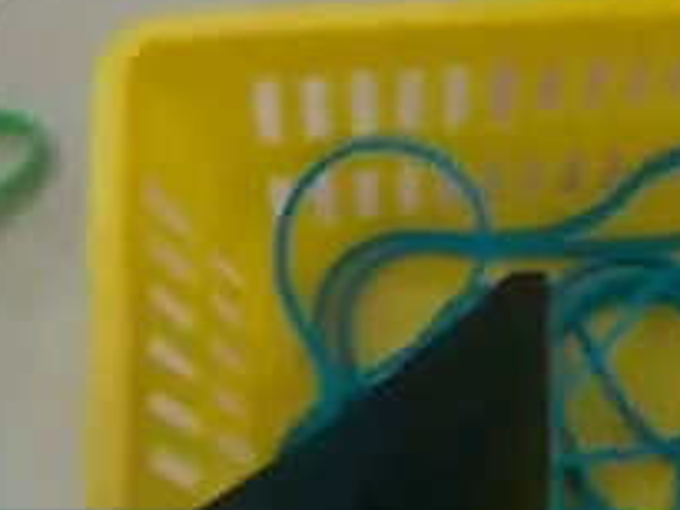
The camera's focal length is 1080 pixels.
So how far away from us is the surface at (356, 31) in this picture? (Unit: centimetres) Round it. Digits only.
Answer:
15
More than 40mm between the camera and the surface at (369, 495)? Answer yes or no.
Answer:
Yes
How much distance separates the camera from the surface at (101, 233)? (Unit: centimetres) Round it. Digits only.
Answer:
14
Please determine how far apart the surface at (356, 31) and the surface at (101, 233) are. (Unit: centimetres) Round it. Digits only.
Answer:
4
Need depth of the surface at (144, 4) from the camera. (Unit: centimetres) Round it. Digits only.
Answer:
22
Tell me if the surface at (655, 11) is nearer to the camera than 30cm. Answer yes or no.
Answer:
Yes
